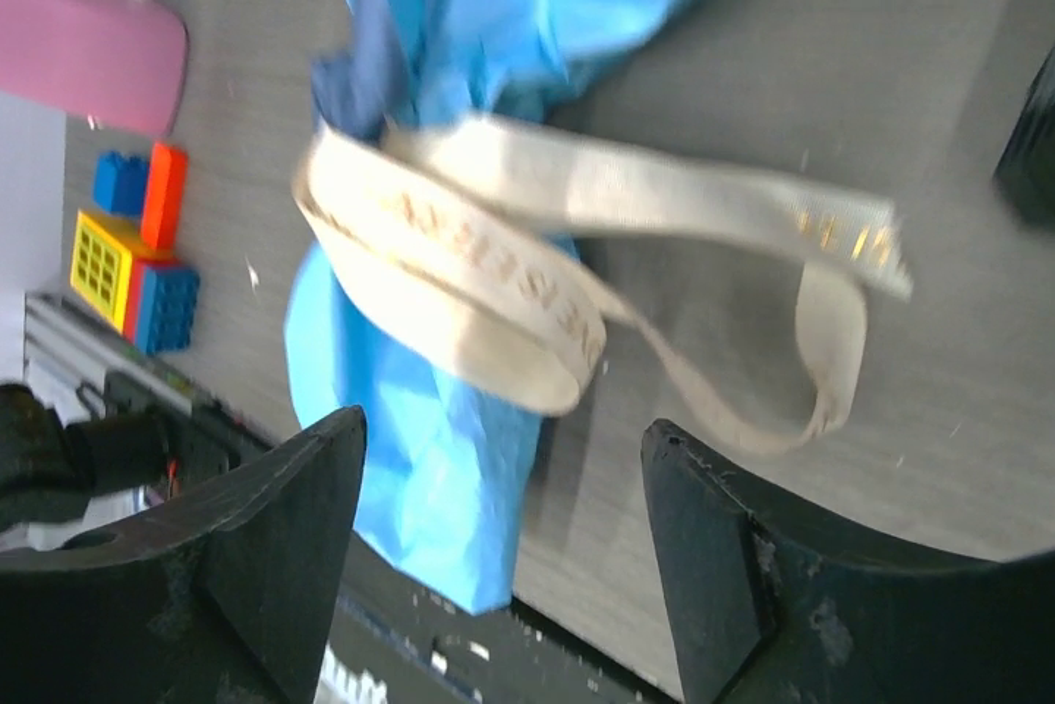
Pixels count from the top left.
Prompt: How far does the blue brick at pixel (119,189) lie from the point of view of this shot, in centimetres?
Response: about 47.5 cm

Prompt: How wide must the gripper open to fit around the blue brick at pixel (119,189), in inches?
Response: about 1.6 in

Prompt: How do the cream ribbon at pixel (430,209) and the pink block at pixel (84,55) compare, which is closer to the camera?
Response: the cream ribbon

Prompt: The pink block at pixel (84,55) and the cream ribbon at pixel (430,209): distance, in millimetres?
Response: about 368 mm

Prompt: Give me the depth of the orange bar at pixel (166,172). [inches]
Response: about 18.2 in

